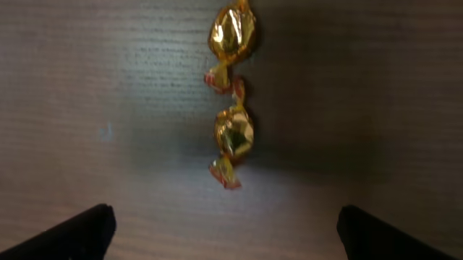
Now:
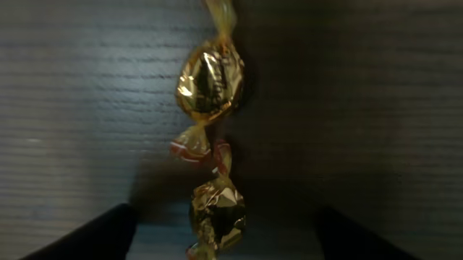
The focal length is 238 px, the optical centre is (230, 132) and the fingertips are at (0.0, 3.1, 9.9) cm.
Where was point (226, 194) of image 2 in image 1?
[240, 115]
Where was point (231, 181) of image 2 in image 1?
[243, 108]
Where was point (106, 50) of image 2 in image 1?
[158, 11]
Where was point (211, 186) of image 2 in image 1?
[229, 109]
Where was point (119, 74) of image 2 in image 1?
[166, 29]
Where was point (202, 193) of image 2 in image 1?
[223, 116]
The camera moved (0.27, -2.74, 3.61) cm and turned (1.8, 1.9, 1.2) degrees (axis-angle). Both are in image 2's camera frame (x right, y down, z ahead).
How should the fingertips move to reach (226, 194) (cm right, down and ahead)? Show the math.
Same point in image 1: (240, 115)
Lens distortion: small
With the camera's turn undone = (240, 115) rotated by (-1.8, -1.9, -1.2) degrees = (232, 122)
Parallax in y = 122 - 194 = -72 px
Pixels from centre = 122 - 132 = -10 px
Depth = (focal length · move down - pixels from centre · move ahead) / parallax = (238 · (-2.74) - (-10) · 3.61) / (-72) = (-652.12 - (-36.1)) / (-72) = -616.02 / (-72) = 8.6 cm
Right of the camera = (x - centre x) · depth / focal length = (226 - 230) · 8.6 / 238 = -0.1 cm
Down from the camera = (y - centre y) · depth / focal length = (194 - 132) · 8.6 / 238 = 2.2 cm
Offset = (right, down, depth) - fingertips = (-0.1, 2.2, 8.6) - (0.0, 3.1, 9.9) = (-0.1, -0.9, -1.3) cm
If I closed now, would that point be between the fingertips? maybe
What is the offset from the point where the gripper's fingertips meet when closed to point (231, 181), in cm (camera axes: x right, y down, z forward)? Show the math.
Same point in image 1: (243, 108)
Lens distortion: small
With the camera's turn undone = (243, 108) rotated by (-1.8, -1.9, -1.2) degrees = (235, 115)
Parallax in y = 115 - 181 = -66 px
Pixels from centre = 115 - 132 = -17 px
Depth = (focal length · move down - pixels from centre · move ahead) / parallax = (238 · (-2.74) - (-17) · 3.61) / (-66) = (-652.12 - (-61.37)) / (-66) = -590.75 / (-66) = 9.0 cm
Right of the camera = (x - centre x) · depth / focal length = (231 - 230) · 9.0 / 238 = 0.0 cm
Down from the camera = (y - centre y) · depth / focal length = (181 - 132) · 9.0 / 238 = 1.9 cm
Offset = (right, down, depth) - fingertips = (0.0, 1.9, 9.0) - (0.0, 3.1, 9.9) = (0.0, -1.2, -0.9) cm
If I closed now, would that point be between the fingertips? maybe
